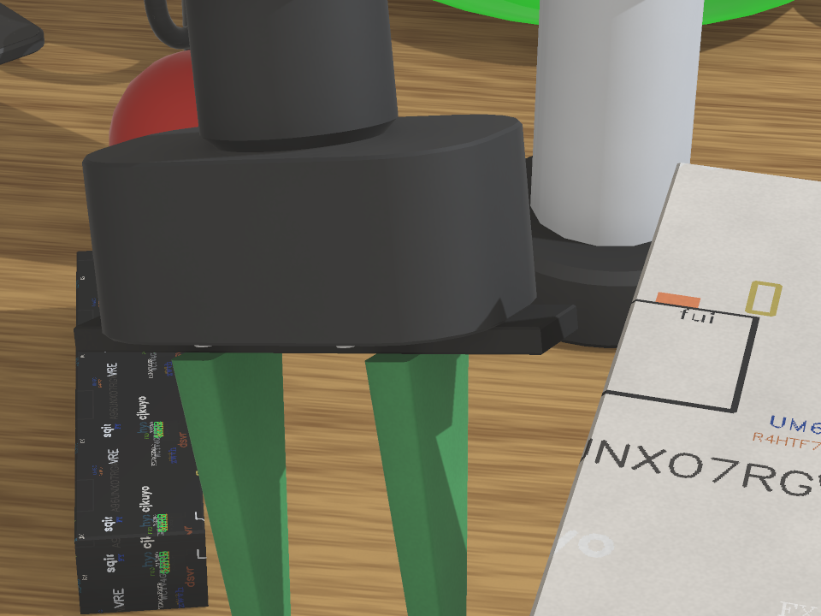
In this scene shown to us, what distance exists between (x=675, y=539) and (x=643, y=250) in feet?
1.76

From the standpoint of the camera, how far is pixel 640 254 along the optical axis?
0.92m

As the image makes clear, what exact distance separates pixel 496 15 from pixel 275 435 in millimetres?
584

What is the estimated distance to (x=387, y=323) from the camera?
495 millimetres

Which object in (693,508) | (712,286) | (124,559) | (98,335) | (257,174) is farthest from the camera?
(124,559)

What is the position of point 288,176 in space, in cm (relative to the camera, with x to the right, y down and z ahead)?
(-2.5, -2.7, 49.6)

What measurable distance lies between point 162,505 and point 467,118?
11.62 inches

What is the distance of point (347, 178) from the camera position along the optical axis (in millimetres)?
491

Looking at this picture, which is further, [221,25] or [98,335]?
[98,335]

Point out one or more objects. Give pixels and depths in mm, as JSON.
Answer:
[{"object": "box", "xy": [133, 479], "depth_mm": 803}]

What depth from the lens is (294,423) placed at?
0.89 metres

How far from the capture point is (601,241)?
3.031 ft

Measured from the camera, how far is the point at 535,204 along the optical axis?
3.088 ft

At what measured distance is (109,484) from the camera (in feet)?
2.63

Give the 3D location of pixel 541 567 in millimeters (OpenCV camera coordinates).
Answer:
(45, 88, 818)

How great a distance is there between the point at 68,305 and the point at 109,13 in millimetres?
257

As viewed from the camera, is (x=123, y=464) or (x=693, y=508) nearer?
(x=693, y=508)

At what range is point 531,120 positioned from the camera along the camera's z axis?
1080 millimetres
